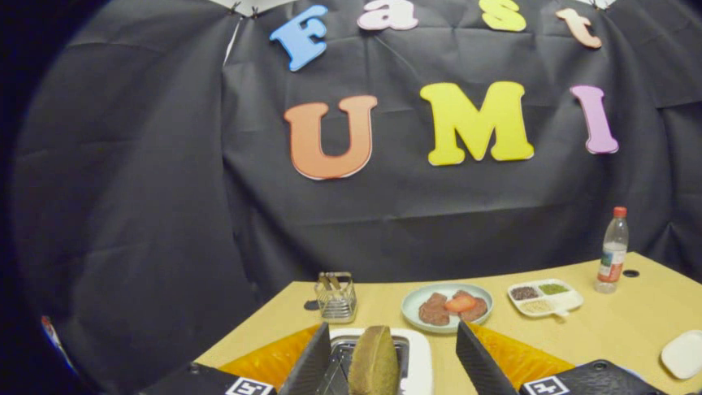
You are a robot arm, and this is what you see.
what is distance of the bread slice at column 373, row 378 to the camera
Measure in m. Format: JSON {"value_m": 0.115}
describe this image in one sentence A wrist-camera view of a gripper over a light wood table with a slice of bread, a plate of food, a sectioned dish, a wire rack and a bottle, in front of a black backdrop with colorful letters.
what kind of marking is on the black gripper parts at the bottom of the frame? They carry square black-and-white fiducial-style markers.
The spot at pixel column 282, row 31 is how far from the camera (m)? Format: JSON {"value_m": 0.863}
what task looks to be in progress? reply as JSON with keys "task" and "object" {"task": "handling bread at a toaster-like appliance", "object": "bread slice"}
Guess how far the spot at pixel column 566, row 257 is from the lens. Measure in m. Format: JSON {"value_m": 0.662}
